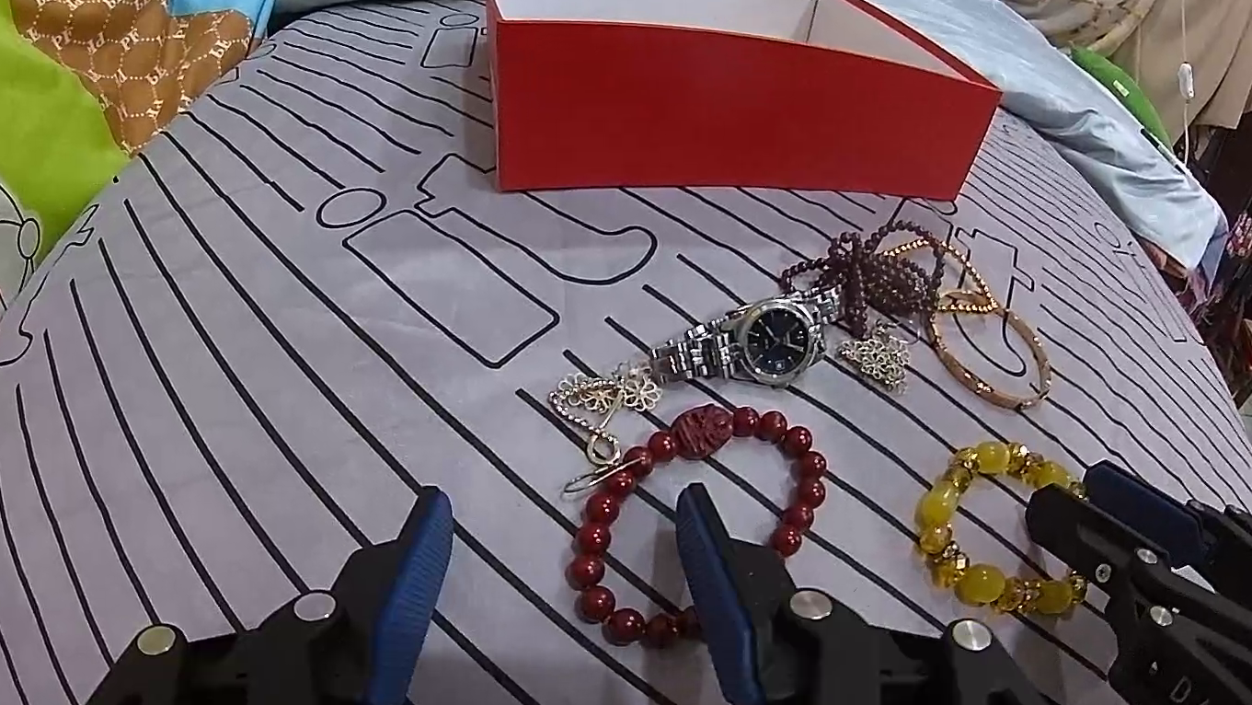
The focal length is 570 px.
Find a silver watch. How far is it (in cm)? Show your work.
Location: (772, 339)
Endpoints: (738, 308), (761, 382)
Size in pixels = √((761 - 738)² + (382 - 308)²) = 77 px
True size ≈ 2.2 cm
Depth = focal length · true size / size in pixels = 570 · 2.2 / 77 = 16.3 cm
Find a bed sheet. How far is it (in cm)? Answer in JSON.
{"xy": [302, 318], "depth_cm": 16.0}
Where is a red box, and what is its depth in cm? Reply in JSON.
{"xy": [639, 69], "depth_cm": 17.1}
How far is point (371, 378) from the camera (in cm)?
14.9
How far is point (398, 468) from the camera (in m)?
0.13
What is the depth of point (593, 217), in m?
0.20
